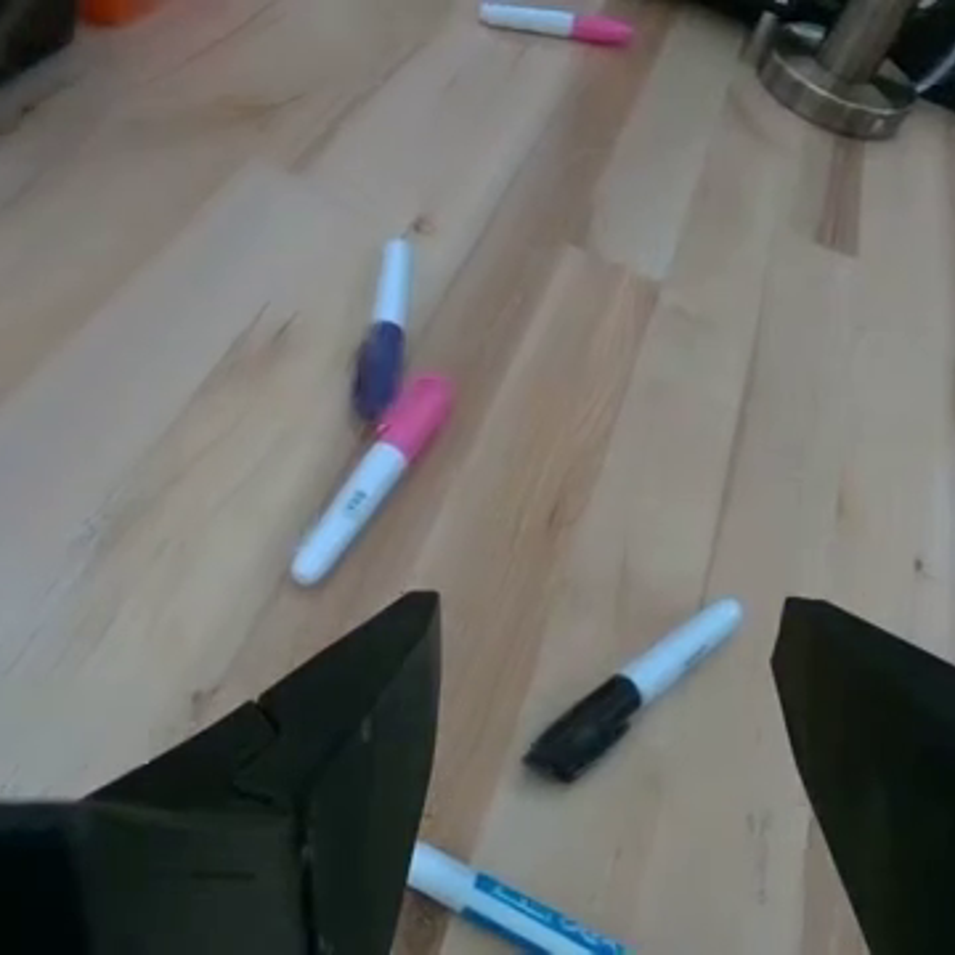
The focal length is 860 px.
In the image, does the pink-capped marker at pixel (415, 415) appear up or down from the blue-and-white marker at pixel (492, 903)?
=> up
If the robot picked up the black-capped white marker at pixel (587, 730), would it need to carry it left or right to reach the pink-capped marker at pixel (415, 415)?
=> left
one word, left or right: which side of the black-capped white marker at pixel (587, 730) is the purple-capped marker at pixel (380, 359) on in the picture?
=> left
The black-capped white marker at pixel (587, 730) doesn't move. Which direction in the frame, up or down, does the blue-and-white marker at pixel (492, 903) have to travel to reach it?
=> up
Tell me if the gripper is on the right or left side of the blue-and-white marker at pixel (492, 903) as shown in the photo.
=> right
